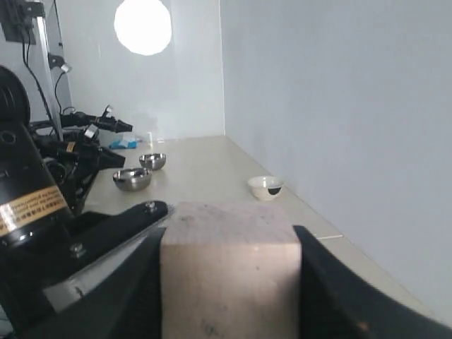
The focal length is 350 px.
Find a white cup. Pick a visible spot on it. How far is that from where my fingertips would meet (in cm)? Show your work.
Where the fingertips would meet: pixel (229, 253), depth ≈ 12.0 cm
White cup: pixel (266, 186), depth ≈ 114.6 cm
Ahead = object depth - fingertip depth = 114.6 - 12.0 = 102.6 cm
Right of the fingertips ≈ 13.6 cm
Down from the fingertips ≈ 6.8 cm
Distance = √(ahead² + right² + down²) = √(102.6² + 13.6² + 6.8²) = 103.7 cm
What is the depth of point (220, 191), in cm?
123.8
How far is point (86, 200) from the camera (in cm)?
121.2
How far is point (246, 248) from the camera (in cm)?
9.2
